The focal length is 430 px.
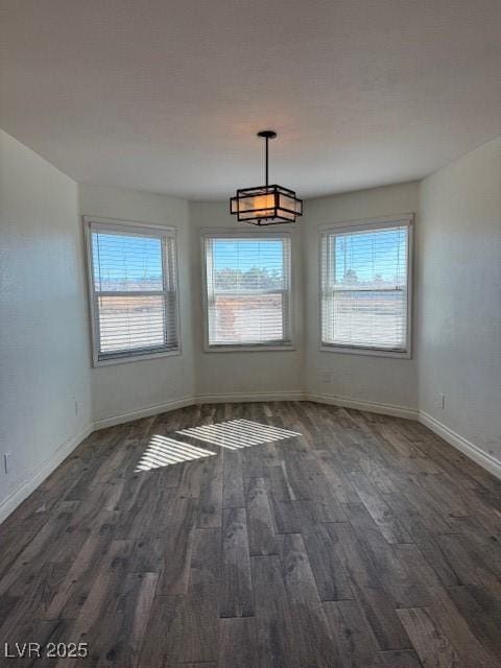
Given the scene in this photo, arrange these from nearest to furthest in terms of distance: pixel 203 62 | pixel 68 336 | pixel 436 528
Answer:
pixel 203 62 → pixel 436 528 → pixel 68 336

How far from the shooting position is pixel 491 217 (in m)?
3.32

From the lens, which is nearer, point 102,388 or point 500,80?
point 500,80

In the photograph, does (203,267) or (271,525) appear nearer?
(271,525)

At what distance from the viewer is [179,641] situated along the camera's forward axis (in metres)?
1.77

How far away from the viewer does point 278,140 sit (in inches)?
125

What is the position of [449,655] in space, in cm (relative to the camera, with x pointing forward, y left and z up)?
(168, -78, -127)

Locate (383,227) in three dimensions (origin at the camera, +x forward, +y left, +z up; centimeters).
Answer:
(476, -148, 119)

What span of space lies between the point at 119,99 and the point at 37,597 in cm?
267

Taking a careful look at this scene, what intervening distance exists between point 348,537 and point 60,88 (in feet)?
9.87

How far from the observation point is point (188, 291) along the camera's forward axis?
17.4ft

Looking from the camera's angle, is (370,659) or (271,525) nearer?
(370,659)

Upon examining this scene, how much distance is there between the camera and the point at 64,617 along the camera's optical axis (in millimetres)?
1909

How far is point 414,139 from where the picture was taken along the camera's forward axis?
3.22 metres

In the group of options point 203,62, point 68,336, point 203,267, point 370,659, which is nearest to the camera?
point 370,659

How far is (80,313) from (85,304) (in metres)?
0.14

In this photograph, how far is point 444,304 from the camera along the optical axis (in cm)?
405

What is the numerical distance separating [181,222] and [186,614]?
4.21 m

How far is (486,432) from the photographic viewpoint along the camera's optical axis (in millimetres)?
3434

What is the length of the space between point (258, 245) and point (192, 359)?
5.49 ft

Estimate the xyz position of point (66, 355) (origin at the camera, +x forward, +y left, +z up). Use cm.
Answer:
(389, 168, -20)

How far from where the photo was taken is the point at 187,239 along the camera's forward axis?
5254 mm

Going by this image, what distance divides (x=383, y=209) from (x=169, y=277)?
2584mm
